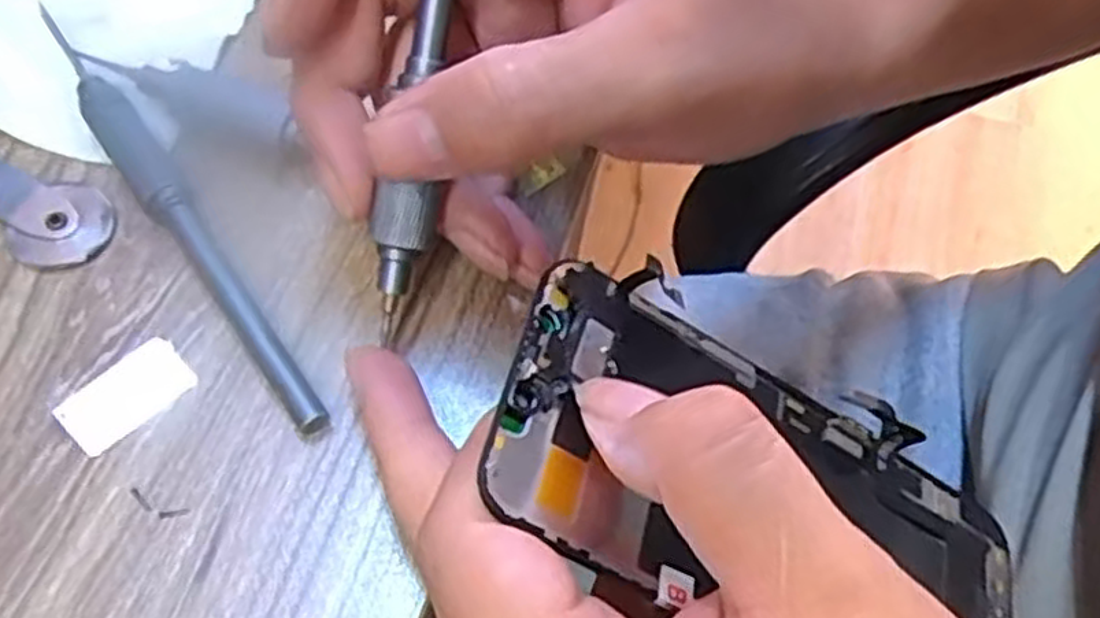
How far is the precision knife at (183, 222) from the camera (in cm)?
24.4
